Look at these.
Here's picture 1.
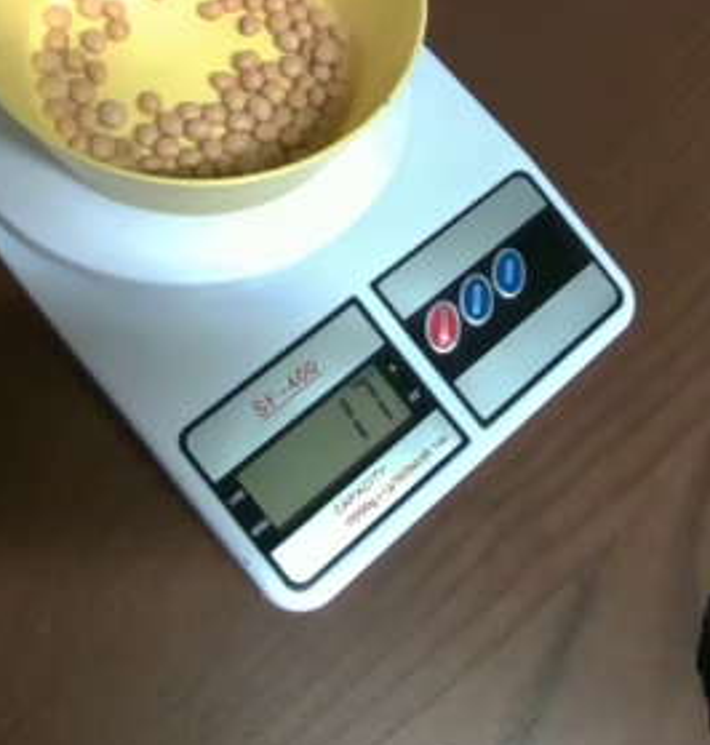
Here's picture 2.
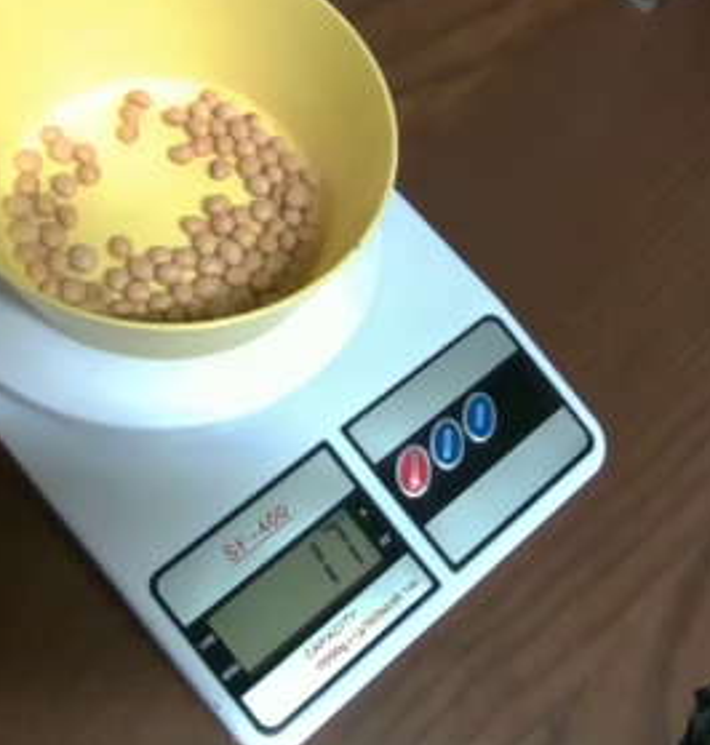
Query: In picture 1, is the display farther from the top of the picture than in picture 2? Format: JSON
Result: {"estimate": "no"}
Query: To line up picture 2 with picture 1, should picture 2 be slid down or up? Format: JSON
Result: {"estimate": "up"}
